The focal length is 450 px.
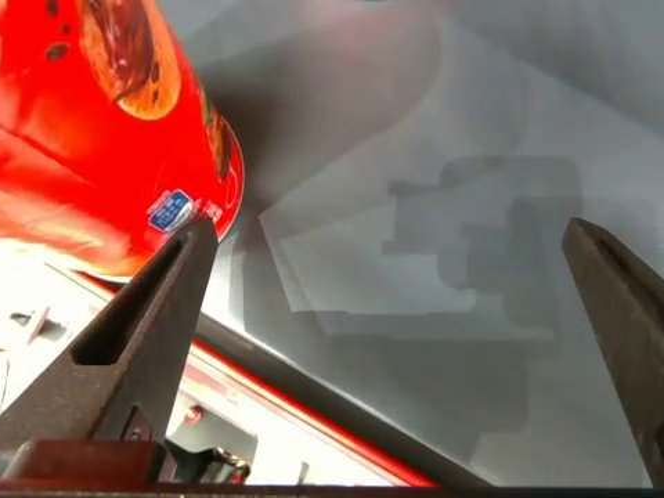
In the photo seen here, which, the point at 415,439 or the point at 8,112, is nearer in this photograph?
the point at 8,112

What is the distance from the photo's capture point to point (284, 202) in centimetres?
15.4

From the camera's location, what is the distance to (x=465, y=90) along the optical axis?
16.1 cm

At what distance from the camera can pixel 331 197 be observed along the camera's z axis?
15.4 centimetres

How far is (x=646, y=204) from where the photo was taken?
0.508 ft

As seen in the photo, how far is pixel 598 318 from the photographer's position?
0.103 metres

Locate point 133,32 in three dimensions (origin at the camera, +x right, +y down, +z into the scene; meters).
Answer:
(-0.038, -0.042, 0.088)

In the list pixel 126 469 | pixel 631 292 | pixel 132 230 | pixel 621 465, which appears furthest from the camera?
pixel 621 465

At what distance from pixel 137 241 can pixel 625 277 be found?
0.115 m

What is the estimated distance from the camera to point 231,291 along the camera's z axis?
15.0cm

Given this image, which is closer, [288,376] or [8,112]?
[8,112]

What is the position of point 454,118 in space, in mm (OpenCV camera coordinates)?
(44, -47, 160)

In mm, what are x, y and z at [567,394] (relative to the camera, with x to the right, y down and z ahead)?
(77, 48, 144)

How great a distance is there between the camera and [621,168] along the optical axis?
15.7cm

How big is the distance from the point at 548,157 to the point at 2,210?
0.157 meters

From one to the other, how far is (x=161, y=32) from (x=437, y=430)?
0.133m

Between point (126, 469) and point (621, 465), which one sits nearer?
point (126, 469)

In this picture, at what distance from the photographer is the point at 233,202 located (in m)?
0.149

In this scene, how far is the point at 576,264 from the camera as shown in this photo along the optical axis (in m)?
0.114

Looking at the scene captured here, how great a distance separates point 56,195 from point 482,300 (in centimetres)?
12.2

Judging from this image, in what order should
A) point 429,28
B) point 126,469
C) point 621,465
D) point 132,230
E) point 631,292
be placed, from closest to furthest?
point 126,469 → point 631,292 → point 132,230 → point 621,465 → point 429,28

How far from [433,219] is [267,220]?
0.056 meters
